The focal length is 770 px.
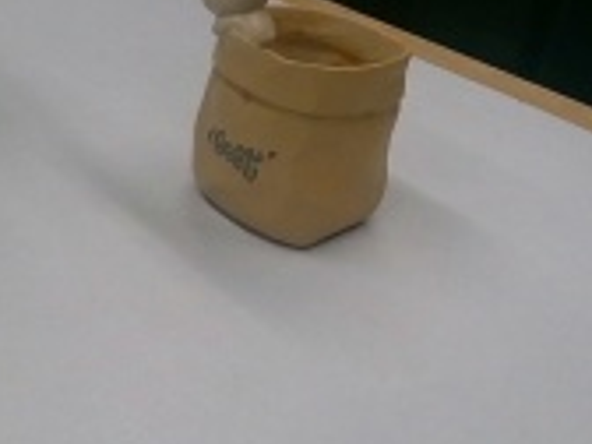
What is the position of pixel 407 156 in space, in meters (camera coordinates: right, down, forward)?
(0.058, -0.034, 0.404)

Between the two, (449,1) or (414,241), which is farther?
(449,1)

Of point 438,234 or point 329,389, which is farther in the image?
point 438,234

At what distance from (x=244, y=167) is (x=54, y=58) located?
22.0 cm

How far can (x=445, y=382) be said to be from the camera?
255 millimetres

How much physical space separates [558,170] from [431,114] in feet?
0.28

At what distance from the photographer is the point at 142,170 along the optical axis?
0.35 m

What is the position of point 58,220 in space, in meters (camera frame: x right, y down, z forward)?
(-0.097, -0.001, 0.309)

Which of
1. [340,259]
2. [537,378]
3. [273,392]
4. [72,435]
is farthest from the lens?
[340,259]

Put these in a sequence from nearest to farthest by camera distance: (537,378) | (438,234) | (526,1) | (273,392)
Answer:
(273,392) < (537,378) < (438,234) < (526,1)

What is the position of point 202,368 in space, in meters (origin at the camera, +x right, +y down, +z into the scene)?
(-0.030, 0.047, 0.244)

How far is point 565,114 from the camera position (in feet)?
1.79

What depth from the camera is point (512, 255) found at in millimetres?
331

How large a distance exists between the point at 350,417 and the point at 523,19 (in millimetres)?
1340

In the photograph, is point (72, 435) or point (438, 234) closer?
point (72, 435)

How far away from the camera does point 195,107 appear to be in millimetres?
426

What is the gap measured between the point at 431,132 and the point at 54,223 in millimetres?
223

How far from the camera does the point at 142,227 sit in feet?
1.02

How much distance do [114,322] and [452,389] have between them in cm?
11.4

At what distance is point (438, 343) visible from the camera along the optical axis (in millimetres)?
273

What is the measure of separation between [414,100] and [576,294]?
0.653 feet

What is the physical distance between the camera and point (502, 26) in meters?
1.46

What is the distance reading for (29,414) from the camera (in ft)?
0.72
